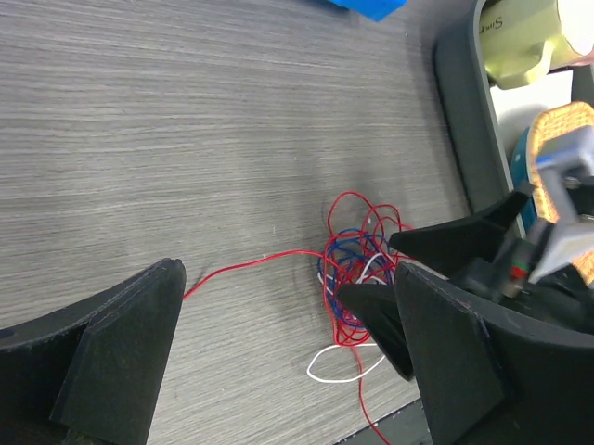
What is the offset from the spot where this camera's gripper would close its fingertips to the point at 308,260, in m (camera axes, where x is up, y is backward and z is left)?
(-0.013, -0.158, -0.012)

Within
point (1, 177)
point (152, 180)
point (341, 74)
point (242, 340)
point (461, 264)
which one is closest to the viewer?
point (1, 177)

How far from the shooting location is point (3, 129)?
20.3 cm

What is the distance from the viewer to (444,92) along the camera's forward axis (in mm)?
393

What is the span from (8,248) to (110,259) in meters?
0.052

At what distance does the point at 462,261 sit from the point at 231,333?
0.633 ft

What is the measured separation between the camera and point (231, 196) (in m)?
0.273

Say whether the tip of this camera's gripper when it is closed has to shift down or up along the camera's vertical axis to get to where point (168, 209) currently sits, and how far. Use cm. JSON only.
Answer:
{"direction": "up", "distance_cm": 2.8}

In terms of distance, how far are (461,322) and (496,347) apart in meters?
0.016

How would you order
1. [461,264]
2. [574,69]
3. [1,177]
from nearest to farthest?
1. [1,177]
2. [461,264]
3. [574,69]

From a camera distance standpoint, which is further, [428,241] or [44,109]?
[428,241]

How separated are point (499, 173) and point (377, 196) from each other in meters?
0.129

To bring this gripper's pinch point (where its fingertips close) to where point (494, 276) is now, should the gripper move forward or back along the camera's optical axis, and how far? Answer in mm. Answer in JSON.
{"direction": "forward", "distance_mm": 34}

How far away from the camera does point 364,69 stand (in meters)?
0.347

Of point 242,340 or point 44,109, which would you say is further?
point 242,340

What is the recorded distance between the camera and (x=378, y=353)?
1.135 feet

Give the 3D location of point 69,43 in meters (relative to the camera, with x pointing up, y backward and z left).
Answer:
(0.111, -0.220, 0.140)

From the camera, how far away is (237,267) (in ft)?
0.899

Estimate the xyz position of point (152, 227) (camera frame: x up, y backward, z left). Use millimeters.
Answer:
(-2, -243, 97)

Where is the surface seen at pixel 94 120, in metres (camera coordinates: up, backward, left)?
(0.065, -0.227, 0.128)

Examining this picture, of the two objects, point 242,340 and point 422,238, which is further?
point 422,238

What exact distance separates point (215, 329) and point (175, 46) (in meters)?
0.203

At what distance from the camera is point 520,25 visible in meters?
0.339

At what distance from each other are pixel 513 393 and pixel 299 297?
23.7 cm

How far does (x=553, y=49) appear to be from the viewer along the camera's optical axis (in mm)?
332

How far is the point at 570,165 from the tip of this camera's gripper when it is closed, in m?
0.141

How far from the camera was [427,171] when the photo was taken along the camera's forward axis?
15.34 inches
